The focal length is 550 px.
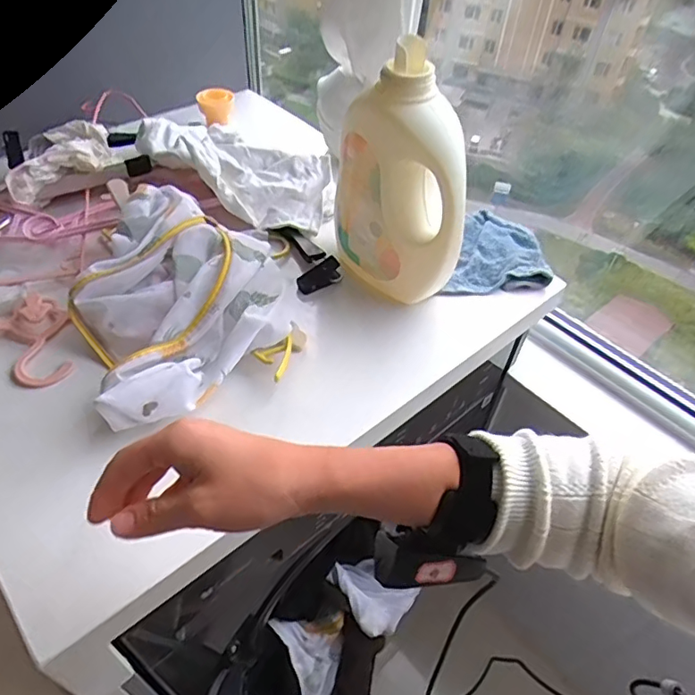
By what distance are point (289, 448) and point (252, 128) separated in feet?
2.972

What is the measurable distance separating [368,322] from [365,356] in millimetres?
48

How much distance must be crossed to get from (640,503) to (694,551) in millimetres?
49

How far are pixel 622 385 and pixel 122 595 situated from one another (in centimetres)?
69.5

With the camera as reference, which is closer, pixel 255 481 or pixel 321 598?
pixel 255 481

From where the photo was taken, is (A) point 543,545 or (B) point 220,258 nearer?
(A) point 543,545

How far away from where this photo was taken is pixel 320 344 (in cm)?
59.6

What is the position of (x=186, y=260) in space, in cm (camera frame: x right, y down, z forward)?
(-17.5, -9.5, 59.8)

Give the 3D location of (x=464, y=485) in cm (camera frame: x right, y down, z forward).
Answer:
(6.8, 8.0, 31.9)

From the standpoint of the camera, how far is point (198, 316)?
0.566m

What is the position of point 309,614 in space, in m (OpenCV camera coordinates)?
(-0.063, 0.439, 0.905)

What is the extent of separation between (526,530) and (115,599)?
313 millimetres

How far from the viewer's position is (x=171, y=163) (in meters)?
0.753

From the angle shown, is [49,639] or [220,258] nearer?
[49,639]

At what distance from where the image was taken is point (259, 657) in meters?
0.844

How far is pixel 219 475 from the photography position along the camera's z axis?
0.296 metres

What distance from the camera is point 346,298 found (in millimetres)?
674

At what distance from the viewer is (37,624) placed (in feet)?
1.327

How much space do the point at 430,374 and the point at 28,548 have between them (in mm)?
408

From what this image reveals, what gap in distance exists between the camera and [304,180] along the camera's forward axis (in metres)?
0.749

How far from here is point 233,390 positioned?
546 mm

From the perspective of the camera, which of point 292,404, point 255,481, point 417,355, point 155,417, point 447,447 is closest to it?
point 255,481

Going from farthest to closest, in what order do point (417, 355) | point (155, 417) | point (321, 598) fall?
1. point (321, 598)
2. point (417, 355)
3. point (155, 417)
